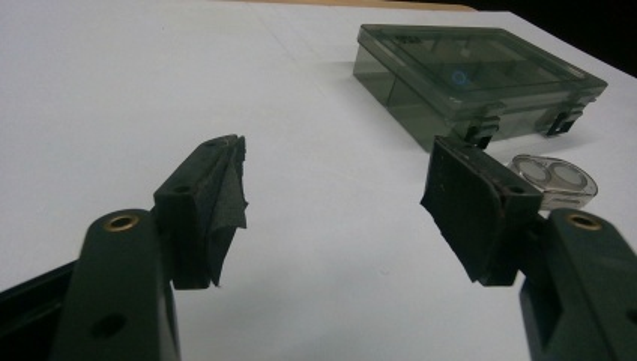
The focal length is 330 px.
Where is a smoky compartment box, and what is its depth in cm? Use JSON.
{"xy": [464, 83], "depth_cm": 25.6}
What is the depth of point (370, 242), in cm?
18.3
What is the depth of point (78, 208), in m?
0.16
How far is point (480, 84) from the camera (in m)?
0.28
